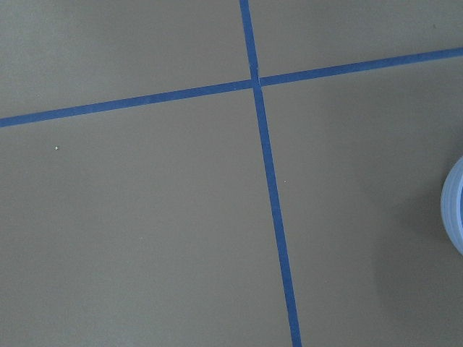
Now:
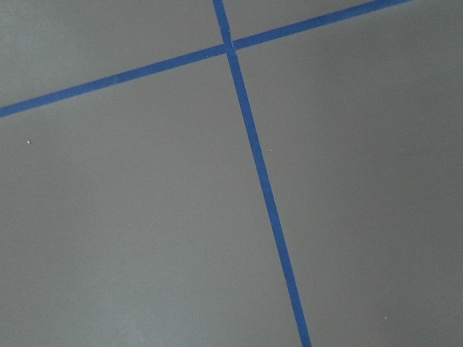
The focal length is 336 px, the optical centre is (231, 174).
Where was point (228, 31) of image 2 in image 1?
[257, 69]
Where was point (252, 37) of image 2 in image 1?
[277, 76]
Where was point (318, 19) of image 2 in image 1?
[339, 68]
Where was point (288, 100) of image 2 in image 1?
[305, 136]
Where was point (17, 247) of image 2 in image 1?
[26, 248]
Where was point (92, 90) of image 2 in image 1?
[124, 106]
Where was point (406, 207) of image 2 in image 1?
[408, 248]
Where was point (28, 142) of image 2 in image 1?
[56, 147]
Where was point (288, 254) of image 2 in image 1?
[292, 283]
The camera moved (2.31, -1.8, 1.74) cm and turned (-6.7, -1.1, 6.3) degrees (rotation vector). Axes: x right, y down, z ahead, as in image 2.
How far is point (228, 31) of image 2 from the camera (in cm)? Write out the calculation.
In image 1: (257, 69)
Lens distortion: small
Corrected for the turn = (257, 69) rotated by (6.7, 1.1, -6.3) degrees = (250, 21)
Parallax in x = 250 - 228 = 22 px
Pixels from centre = 250 - 231 = 19 px
Depth = (focal length * move right - pixels from centre * move ahead) / parallax = (336 * 2.31 - 19 * 1.74) / 22 = (776.16 - 33.06) / 22 = 743.1 / 22 = 33.8 cm
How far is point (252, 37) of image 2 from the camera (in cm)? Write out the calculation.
In image 1: (277, 76)
Lens distortion: small
Corrected for the turn = (277, 76) rotated by (6.7, 1.1, -6.3) degrees = (272, 26)
Parallax in x = 272 - 252 = 20 px
Pixels from centre = 272 - 231 = 41 px
Depth = (focal length * move right - pixels from centre * move ahead) / parallax = (336 * 2.31 - 41 * 1.74) / 20 = (776.16 - 71.34) / 20 = 704.82 / 20 = 35.2 cm
